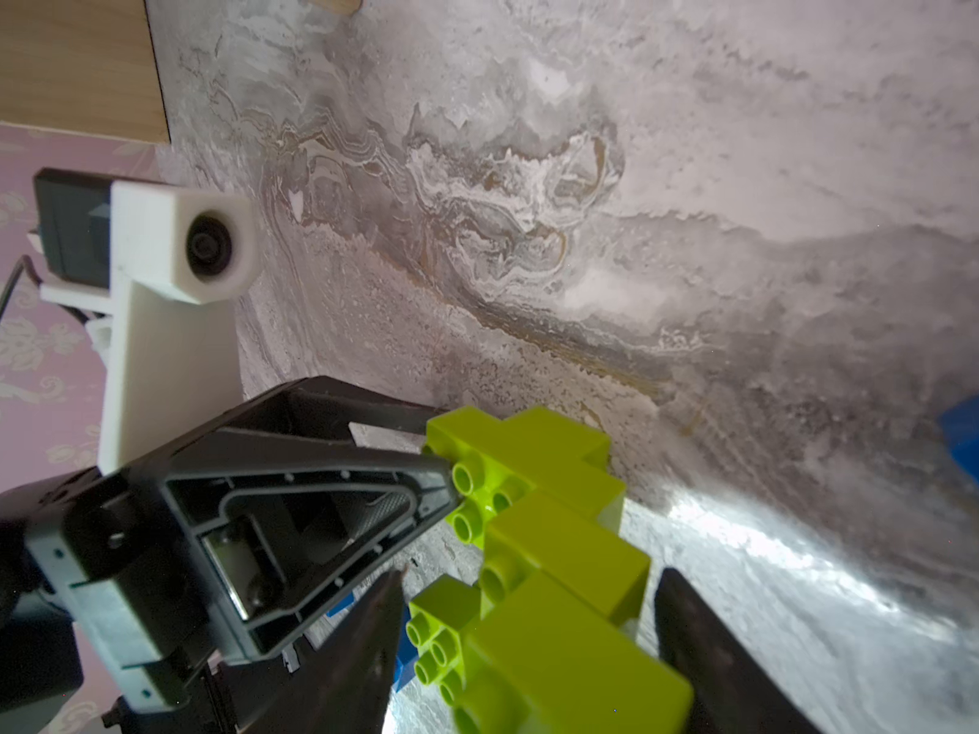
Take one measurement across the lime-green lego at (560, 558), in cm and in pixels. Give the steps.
Physical size: about 3.6 cm
Edges: (484, 553), (649, 564)
Size in pixels = sqrt((649 - 484)^2 + (564 - 553)^2) = 165 px
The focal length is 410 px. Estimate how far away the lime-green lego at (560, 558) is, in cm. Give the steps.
Distance = focal length * physical size / size in pixels = 410 * 3.6 / 165 = 8.9 cm
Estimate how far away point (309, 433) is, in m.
0.173
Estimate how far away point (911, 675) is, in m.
0.094
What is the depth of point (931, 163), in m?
0.077
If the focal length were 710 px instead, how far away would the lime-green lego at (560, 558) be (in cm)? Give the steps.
Distance = focal length * physical size / size in pixels = 710 * 3.6 / 165 = 15.5 cm
